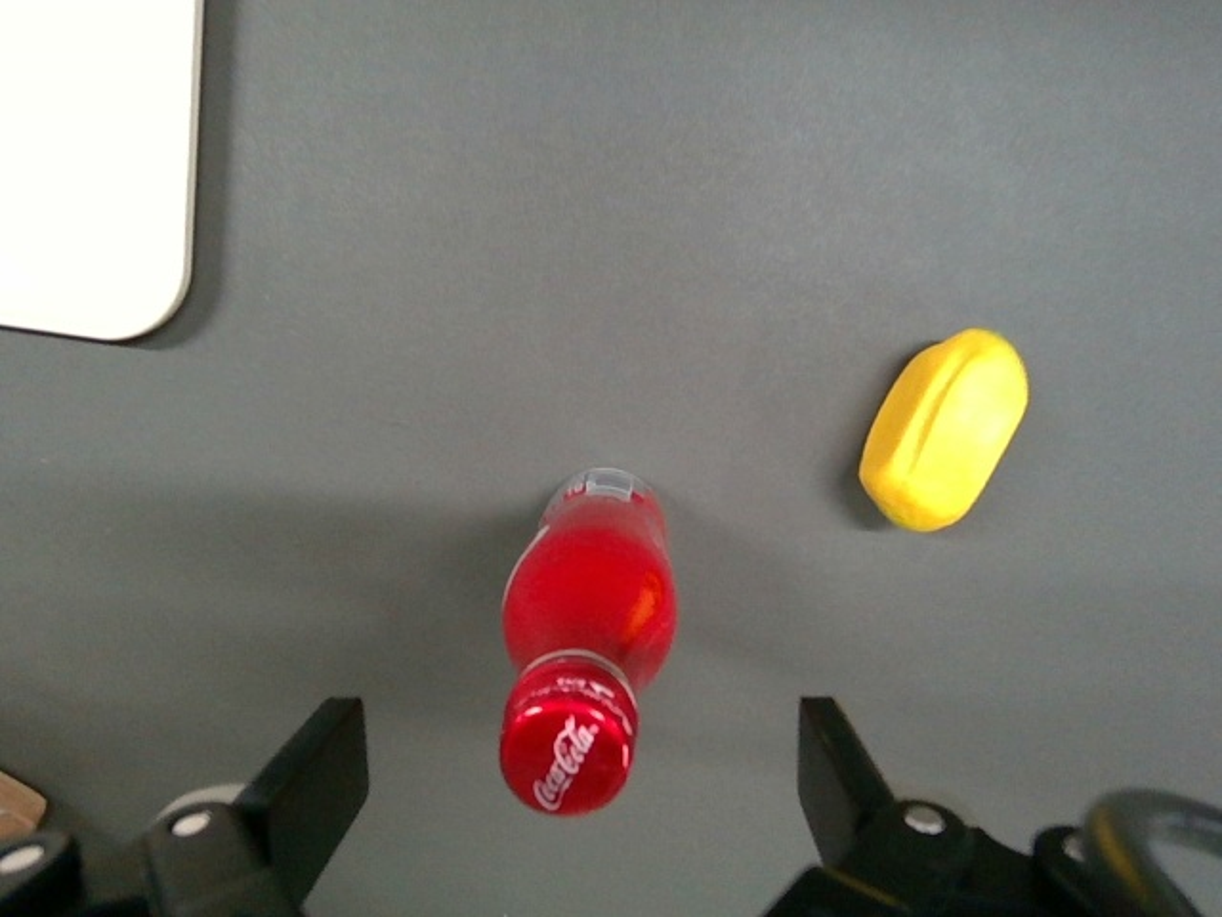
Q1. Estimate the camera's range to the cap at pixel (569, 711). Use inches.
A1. That's 5.6 in.

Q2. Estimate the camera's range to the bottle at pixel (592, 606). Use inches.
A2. That's 7.2 in.

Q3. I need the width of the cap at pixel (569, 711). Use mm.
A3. My estimate is 26 mm.

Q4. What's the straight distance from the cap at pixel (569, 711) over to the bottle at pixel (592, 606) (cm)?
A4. It's about 4.3 cm.

